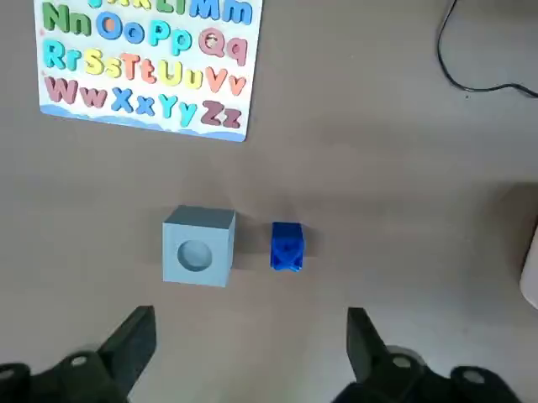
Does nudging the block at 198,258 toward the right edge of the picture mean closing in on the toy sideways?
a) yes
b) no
a
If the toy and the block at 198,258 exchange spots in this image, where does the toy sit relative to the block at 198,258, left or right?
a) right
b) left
b
